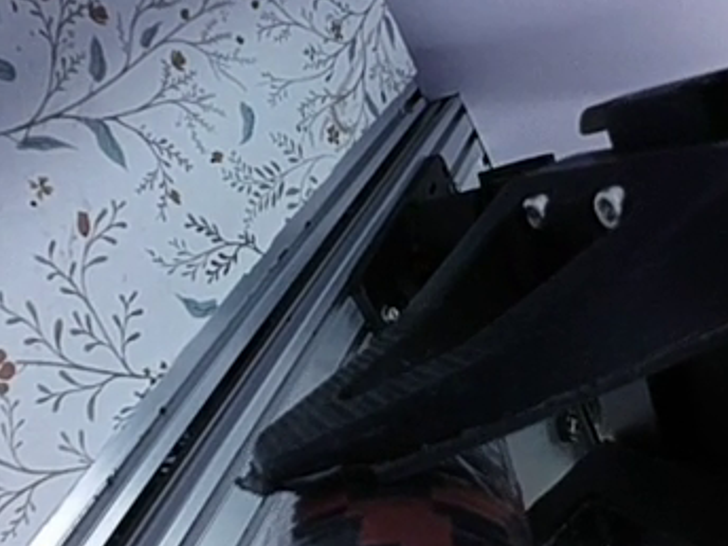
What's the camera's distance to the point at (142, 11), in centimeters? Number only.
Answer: 35.2
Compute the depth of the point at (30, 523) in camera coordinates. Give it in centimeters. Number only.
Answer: 24.7
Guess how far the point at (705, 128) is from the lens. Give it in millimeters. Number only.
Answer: 115
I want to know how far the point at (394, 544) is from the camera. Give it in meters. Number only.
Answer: 0.074
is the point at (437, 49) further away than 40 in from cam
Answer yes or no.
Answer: No
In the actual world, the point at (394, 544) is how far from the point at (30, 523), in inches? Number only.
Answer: 9.0
